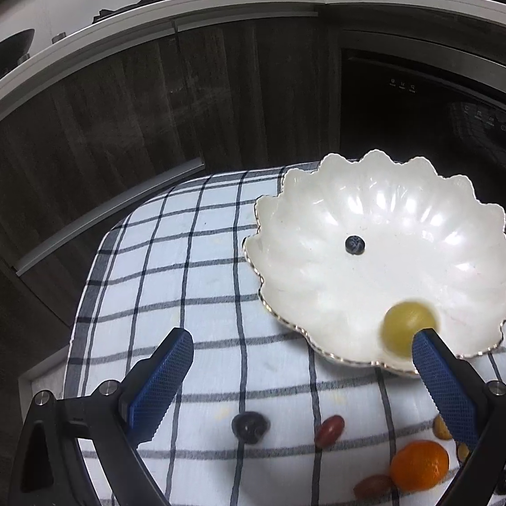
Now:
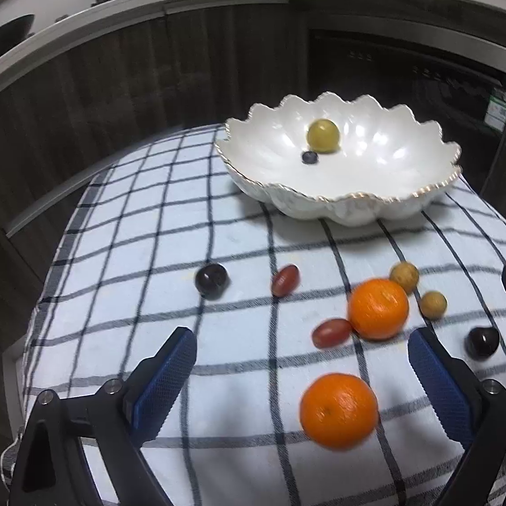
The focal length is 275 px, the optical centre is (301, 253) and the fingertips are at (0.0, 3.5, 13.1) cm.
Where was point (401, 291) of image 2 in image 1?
[443, 457]
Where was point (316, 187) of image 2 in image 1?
[364, 293]
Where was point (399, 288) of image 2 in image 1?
[442, 453]
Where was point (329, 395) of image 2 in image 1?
out of view
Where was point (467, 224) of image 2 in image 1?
out of view
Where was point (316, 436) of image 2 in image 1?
out of view
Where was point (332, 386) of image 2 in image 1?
out of view
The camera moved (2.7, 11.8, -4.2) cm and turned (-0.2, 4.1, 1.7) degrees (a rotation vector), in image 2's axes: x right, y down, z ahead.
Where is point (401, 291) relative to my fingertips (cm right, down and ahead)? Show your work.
Same point in image 1: (443, 457)
Lens distortion: too large to triangulate
Depth ≈ 18.8 cm
Right of the camera ≈ 7.2 cm
Down from the camera ≈ 2.7 cm
From the fingertips = (right, down, depth) - fingertips = (7.2, 2.7, 18.8) - (0.0, 3.5, 13.1) = (7.2, -0.8, 5.7) cm
Between the fingers? no
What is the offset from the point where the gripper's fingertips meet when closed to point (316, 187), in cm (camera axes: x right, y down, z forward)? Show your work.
Same point in image 1: (364, 293)
Lens distortion: small
With the camera's turn undone = (364, 293) rotated by (0.2, -4.1, -1.7) degrees = (345, 290)
Shift in y = 290 - 187 = 103 px
Pixels from centre = 290 - 253 = 37 px
Depth = (focal length * move down - pixels from centre * move ahead) / shift = (275 * 11.8 - 37 * (-4.2)) / 103 = (3245 - (-155.4)) / 103 = 3400.4 / 103 = 33.0 cm
Right of the camera ≈ 1.9 cm
Down from the camera ≈ -8.2 cm
From the fingertips = (right, down, depth) - fingertips = (1.9, -8.2, 33.0) - (0.0, 3.5, 13.1) = (1.9, -11.7, 19.9) cm
Between the fingers? no
